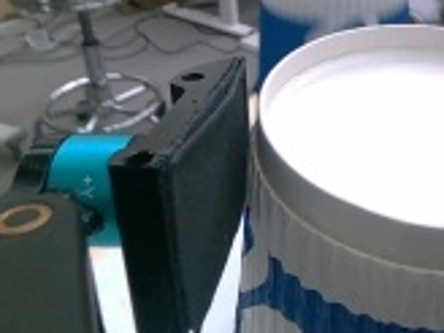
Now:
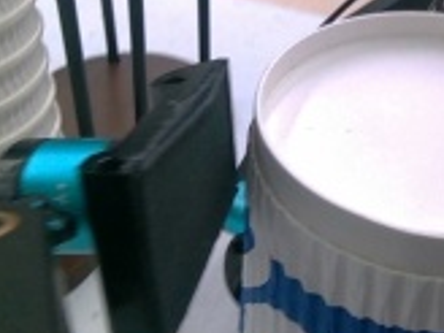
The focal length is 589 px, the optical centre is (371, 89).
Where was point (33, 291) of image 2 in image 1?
on the gripper
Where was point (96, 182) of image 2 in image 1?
on the gripper
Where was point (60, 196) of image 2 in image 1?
on the gripper
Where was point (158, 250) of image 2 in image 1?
on the gripper
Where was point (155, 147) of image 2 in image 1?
on the gripper
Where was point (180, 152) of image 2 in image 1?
on the gripper
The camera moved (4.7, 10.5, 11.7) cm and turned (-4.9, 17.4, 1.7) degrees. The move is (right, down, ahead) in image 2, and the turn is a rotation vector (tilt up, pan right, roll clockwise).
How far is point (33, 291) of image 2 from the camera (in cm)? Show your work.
Same point in image 1: it moves with the camera, so can't triangulate
Depth ~ 5.7 cm
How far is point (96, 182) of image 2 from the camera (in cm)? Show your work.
Same point in image 1: it moves with the camera, so can't triangulate
Depth ~ 6.9 cm
